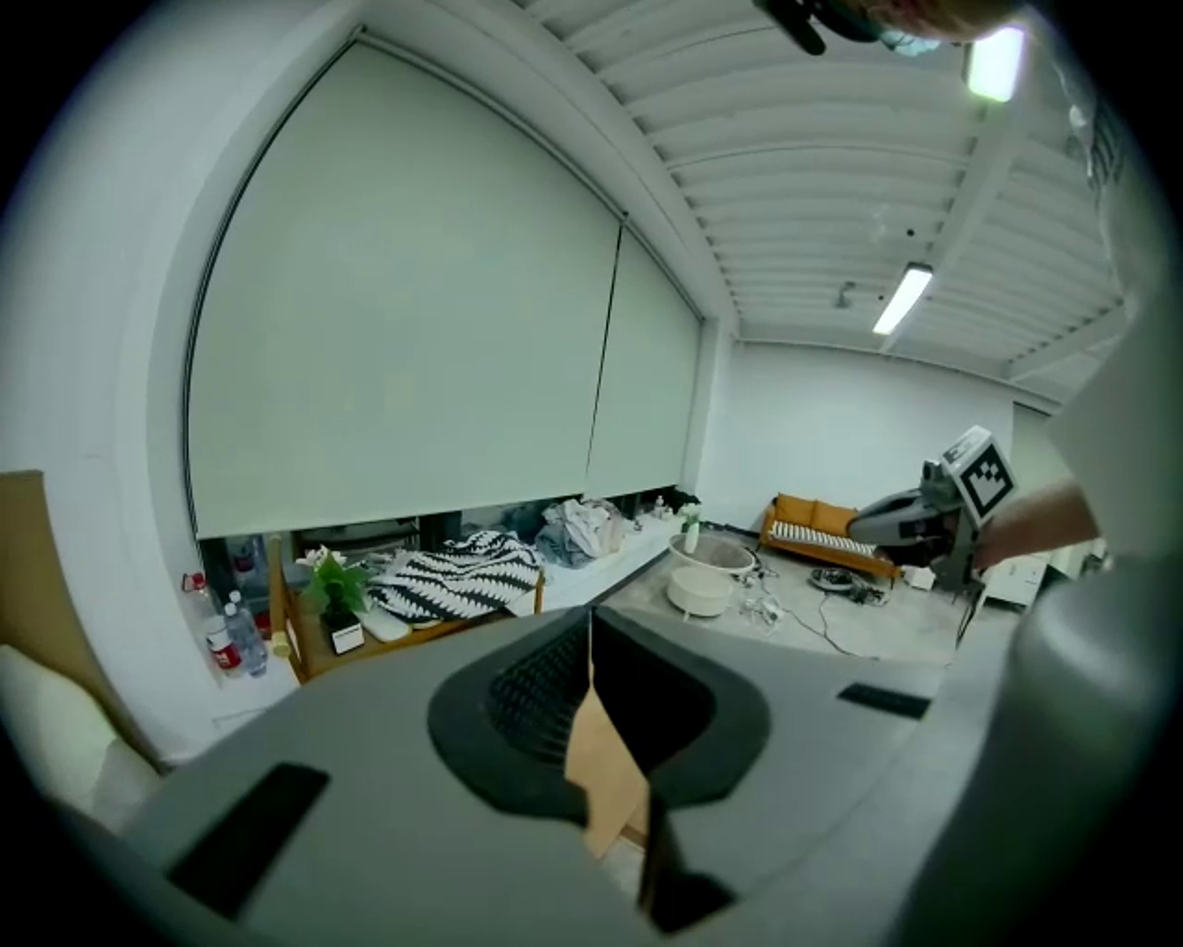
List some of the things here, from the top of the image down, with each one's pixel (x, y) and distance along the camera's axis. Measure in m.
white roller blind: [642, 415]; 2.116 m
orange wooden sofa: [804, 528]; 2.889 m
black and white striped cloth: [786, 531]; 2.841 m
gray crumpled cloth: [555, 542]; 1.547 m
white round basket: [712, 552]; 1.819 m
black and white striped cloth: [479, 574]; 0.651 m
white round stool: [695, 590]; 1.731 m

